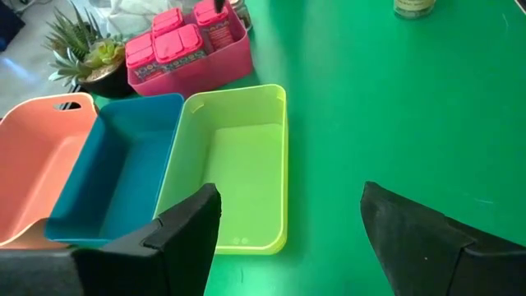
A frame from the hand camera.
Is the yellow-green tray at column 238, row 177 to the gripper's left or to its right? left
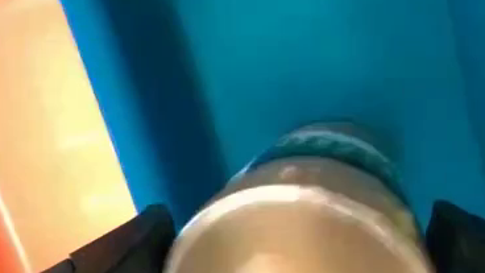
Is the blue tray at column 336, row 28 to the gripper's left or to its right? right
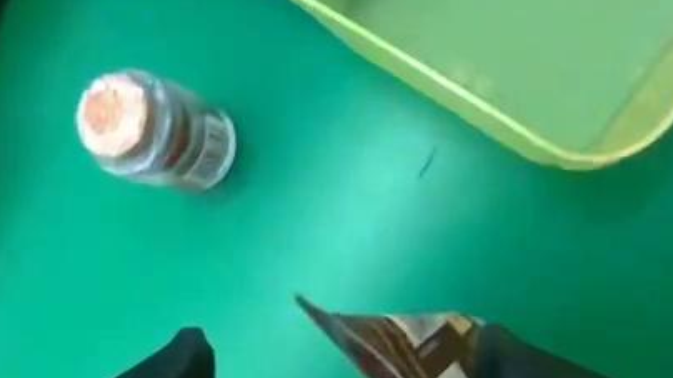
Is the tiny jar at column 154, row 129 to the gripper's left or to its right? left
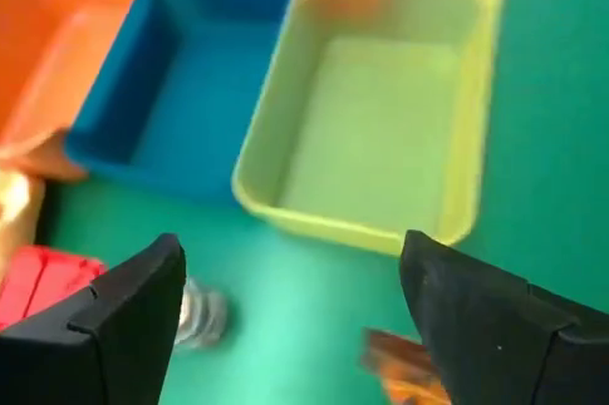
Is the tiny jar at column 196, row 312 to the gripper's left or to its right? left
